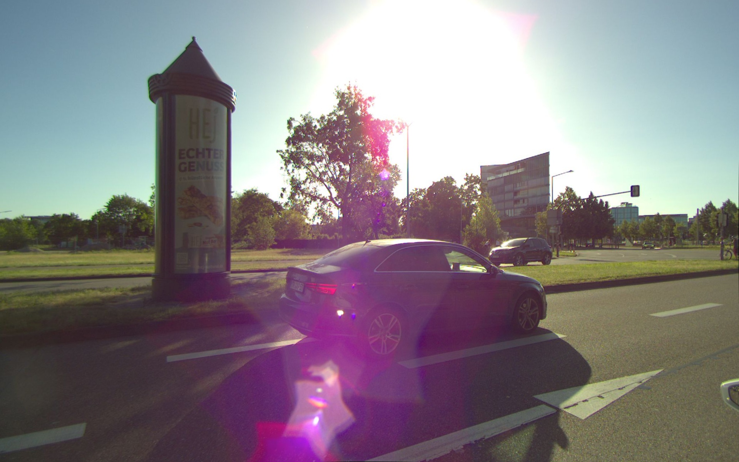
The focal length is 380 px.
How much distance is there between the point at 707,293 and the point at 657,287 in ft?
4.05

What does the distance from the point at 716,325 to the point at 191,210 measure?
965cm

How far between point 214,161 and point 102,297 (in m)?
3.36

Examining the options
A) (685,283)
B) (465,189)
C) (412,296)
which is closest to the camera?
(412,296)

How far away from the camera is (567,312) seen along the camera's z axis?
282 inches

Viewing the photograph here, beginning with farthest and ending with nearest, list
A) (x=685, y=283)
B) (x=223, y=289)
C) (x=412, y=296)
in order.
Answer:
1. (x=685, y=283)
2. (x=412, y=296)
3. (x=223, y=289)

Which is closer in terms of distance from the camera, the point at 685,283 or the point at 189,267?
the point at 189,267

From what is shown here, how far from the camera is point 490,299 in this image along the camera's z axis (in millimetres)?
5419

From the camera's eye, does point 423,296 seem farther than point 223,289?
Yes

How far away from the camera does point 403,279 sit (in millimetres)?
4694

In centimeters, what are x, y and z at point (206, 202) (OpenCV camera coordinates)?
(-336, -60, 770)

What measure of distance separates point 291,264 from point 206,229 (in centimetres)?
435

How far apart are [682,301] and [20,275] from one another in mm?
22471

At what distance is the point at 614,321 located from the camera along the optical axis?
6.58 m

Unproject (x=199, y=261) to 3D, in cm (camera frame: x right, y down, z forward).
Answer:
(-347, 54, 759)

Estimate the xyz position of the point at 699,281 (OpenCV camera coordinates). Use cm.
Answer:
(1060, 147, 1228)

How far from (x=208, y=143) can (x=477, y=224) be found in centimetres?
3718

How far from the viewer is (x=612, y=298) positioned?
8.87 metres

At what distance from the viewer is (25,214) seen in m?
74.1

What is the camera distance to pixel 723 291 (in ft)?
33.8

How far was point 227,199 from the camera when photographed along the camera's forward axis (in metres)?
8.29

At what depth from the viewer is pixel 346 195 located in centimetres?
2467

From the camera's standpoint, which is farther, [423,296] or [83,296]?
[83,296]
